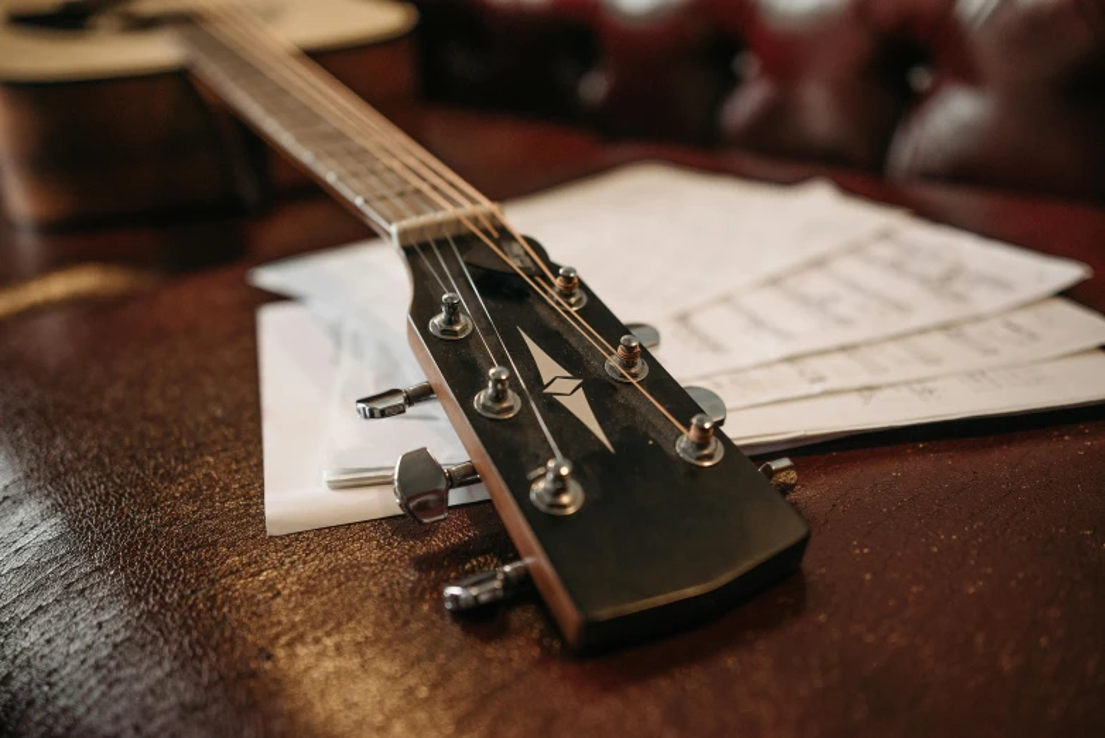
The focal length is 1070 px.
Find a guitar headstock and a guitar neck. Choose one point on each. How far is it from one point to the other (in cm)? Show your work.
Guitar headstock: at (589, 447), depth: about 33.5 cm
Guitar neck: at (329, 130), depth: about 55.0 cm
Gap across the image: about 19.3 cm
Depth gap = 55.0 - 33.5 = 21.5 cm
Distance = sqrt(gap across the image^2 + depth gap^2) = sqrt(19.3^2 + 21.5^2) = 28.9 cm
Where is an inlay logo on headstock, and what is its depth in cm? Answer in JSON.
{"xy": [565, 389], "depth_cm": 35.3}
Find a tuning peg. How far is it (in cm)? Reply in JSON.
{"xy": [486, 587], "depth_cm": 32.5}
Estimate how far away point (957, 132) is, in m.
0.635
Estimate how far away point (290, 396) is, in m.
0.442
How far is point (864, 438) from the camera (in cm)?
40.8
